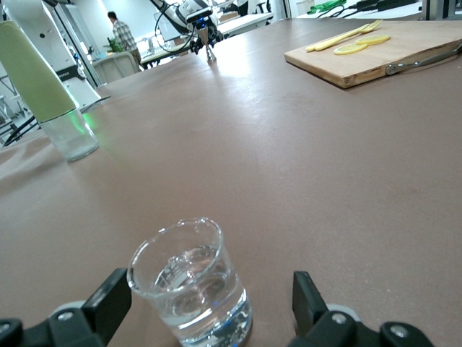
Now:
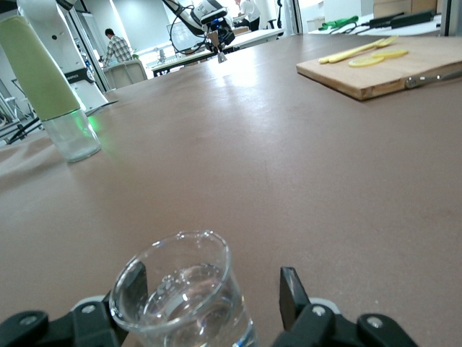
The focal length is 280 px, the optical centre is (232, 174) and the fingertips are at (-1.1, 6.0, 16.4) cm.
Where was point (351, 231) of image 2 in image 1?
[330, 212]
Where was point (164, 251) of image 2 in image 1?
[169, 236]
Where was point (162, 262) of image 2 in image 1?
[167, 246]
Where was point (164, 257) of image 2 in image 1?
[169, 242]
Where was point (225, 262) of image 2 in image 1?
[218, 242]
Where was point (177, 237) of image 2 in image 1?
[178, 224]
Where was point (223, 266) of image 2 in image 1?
[217, 246]
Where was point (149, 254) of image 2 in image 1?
[156, 239]
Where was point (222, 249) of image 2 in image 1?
[216, 231]
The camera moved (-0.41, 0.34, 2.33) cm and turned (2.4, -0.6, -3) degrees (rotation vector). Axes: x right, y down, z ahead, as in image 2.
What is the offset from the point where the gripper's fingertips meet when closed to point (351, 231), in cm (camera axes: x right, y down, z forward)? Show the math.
In image 1: (330, 212)
Lens distortion: small
Without the rotation = (330, 212) rotated by (-2.4, 0.6, 3) degrees = (332, 229)
Shift in x = 332 - 351 = -19 px
Pixels from centre = 332 - 232 = 100 px
Depth = (focal length × move right - pixels from centre × move ahead) / shift = (280 × (-0.41) - 100 × 2.33) / (-19) = (-114.8 - 233) / (-19) = -347.8 / (-19) = 18.3 cm
Right of the camera = (x - centre x) × depth / focal length = (351 - 232) × 18.3 / 280 = 7.8 cm
Down from the camera = (y - centre y) × depth / focal length = (231 - 174) × 18.3 / 280 = 3.7 cm
Offset = (right, down, depth) - fingertips = (7.8, 3.7, 18.3) - (-1.1, 6.0, 16.4) = (8.9, -2.3, 1.9) cm
Would the fingertips close on that exact spot? no
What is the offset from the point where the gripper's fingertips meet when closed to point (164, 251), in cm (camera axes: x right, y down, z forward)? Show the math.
In image 1: (169, 236)
Lens distortion: small
Without the rotation = (169, 236) rotated by (-2.4, 0.6, 3) degrees = (168, 245)
Shift in y = 245 - 251 = -6 px, too small to triangulate
Estimated depth ≈ 15.5 cm
Right of the camera = (x - centre x) × depth / focal length = (164 - 232) × 15.5 / 280 = -3.8 cm
Down from the camera = (y - centre y) × depth / focal length = (251 - 174) × 15.5 / 280 = 4.3 cm
Offset = (right, down, depth) - fingertips = (-3.8, 4.3, 15.5) - (-1.1, 6.0, 16.4) = (-2.7, -1.7, -0.9) cm
Would the fingertips close on that exact spot? no
